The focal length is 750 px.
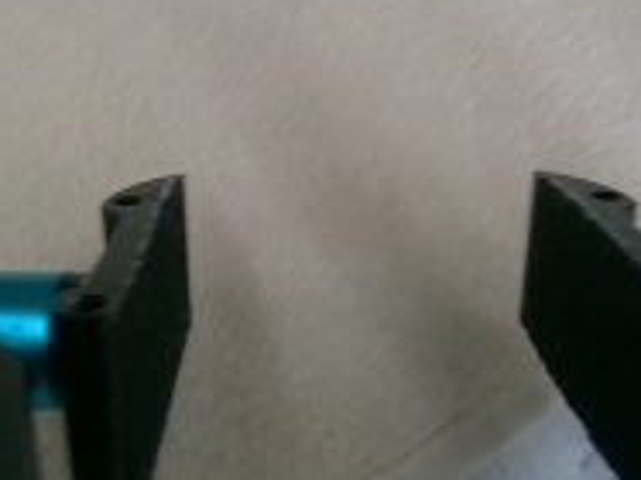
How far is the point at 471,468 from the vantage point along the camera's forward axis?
0.376ft

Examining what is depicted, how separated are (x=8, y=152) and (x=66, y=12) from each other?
0.035m

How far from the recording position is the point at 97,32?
147 millimetres

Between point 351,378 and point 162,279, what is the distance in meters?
0.042

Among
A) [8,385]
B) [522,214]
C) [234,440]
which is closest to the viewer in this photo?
[8,385]

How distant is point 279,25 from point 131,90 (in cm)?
3.3

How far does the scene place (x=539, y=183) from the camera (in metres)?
0.097

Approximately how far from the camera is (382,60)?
147 millimetres

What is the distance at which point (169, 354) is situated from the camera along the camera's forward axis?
0.092 m

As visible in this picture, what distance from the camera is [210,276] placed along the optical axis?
12.5cm

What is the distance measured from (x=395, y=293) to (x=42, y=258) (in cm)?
6.0

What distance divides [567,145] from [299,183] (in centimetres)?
5.1

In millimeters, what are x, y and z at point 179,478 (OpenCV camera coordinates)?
(-21, 35, 111)

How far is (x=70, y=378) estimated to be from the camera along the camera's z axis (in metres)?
0.071

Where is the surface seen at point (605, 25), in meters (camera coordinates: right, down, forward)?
(0.058, -0.044, 0.154)

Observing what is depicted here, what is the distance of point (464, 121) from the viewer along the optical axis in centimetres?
14.2

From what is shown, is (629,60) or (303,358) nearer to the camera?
(303,358)

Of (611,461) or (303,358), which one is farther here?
(303,358)

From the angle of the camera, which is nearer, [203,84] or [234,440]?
[234,440]

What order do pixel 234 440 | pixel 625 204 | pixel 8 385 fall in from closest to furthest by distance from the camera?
pixel 8 385 < pixel 625 204 < pixel 234 440

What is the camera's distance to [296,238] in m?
0.129

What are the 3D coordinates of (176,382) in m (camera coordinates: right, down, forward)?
(-0.023, 0.022, 0.117)
